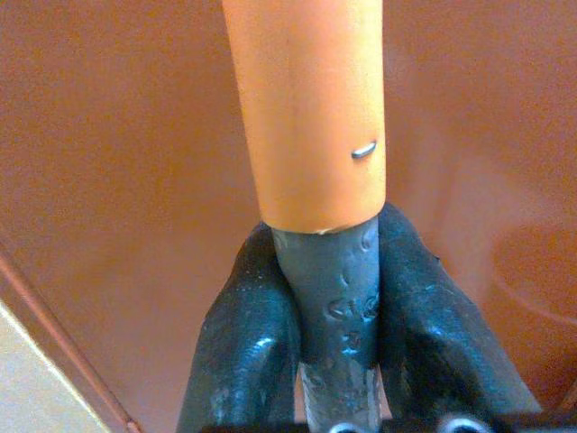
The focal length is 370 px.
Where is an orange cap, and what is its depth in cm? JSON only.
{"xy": [307, 56], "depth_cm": 5.2}
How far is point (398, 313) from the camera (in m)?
0.064
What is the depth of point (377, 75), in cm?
5.6
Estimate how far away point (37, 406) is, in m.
0.576
